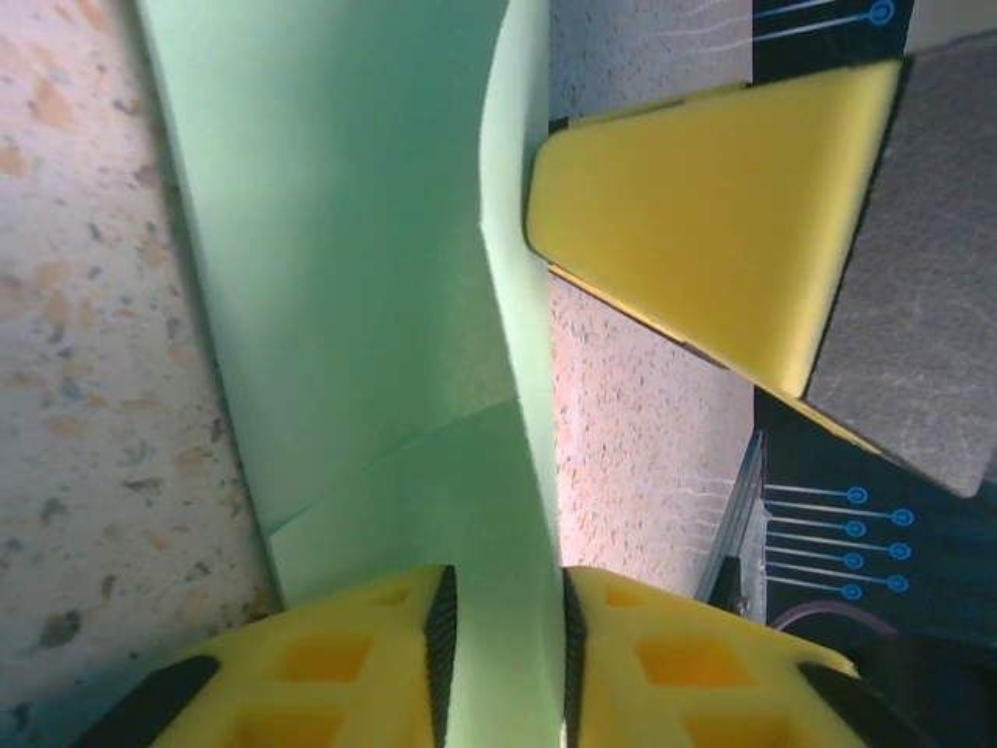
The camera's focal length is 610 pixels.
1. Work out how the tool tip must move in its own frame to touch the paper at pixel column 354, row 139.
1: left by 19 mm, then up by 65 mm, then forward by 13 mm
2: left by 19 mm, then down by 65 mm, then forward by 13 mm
1
